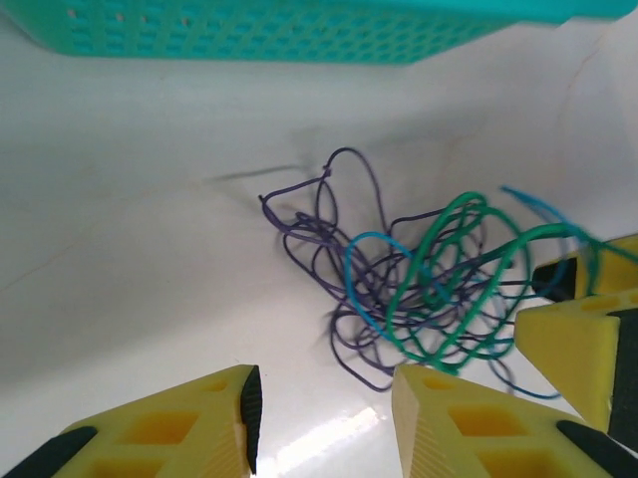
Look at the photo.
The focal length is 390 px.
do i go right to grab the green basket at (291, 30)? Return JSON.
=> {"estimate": false}
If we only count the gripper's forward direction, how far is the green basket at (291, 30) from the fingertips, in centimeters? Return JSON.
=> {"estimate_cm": 10.4}
